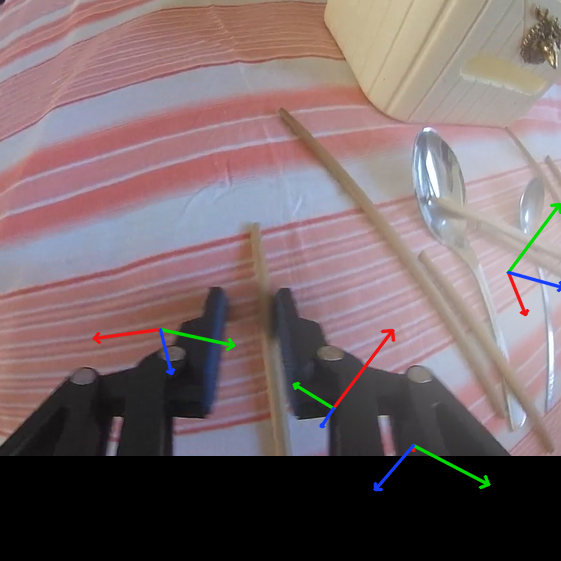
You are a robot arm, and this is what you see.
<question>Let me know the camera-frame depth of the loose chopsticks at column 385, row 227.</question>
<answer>Estimated at 14.0 centimeters.</answer>
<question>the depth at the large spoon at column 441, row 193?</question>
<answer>It's about 13.8 centimeters away.</answer>
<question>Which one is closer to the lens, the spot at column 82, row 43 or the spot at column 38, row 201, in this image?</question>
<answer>Should be the spot at column 38, row 201.</answer>
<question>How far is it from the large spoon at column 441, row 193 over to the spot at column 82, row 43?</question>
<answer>Somewhere around 27.4 centimeters.</answer>
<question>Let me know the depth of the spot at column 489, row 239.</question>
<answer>Looks like 15.0 centimeters.</answer>
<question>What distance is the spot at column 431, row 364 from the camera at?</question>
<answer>Depth: 12.5 centimeters.</answer>
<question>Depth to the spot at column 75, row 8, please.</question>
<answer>The camera is 17.8 centimeters from the spot at column 75, row 8.</answer>
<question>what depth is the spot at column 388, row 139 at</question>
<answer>I'd estimate 16.0 centimeters.</answer>
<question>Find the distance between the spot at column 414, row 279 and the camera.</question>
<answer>Depth: 13.7 centimeters.</answer>
